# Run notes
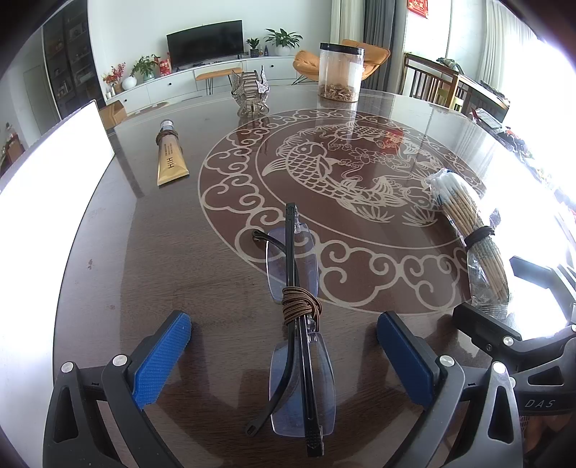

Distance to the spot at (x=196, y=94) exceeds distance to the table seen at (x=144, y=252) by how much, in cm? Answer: 186.3 centimetres
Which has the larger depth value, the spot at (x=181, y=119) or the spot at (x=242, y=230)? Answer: The spot at (x=181, y=119)
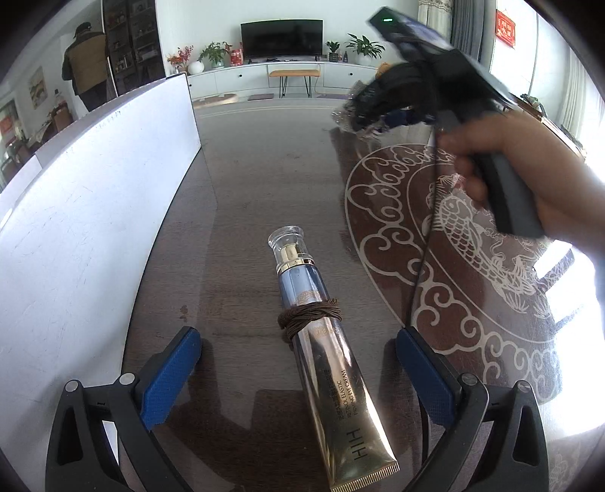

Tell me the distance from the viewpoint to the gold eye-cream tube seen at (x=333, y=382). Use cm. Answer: 8.8 centimetres
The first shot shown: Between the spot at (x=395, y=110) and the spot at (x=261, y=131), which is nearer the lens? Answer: The spot at (x=261, y=131)
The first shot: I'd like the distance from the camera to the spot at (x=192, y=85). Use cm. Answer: 190.7 centimetres
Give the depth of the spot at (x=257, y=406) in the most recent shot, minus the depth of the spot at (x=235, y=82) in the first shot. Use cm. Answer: -14.1 centimetres
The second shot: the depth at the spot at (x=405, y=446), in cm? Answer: 8.9 centimetres
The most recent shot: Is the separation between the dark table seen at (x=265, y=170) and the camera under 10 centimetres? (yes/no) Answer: No
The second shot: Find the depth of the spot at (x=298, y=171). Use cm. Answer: 22.8 centimetres
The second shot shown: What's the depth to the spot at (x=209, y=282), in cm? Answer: 15.2 centimetres
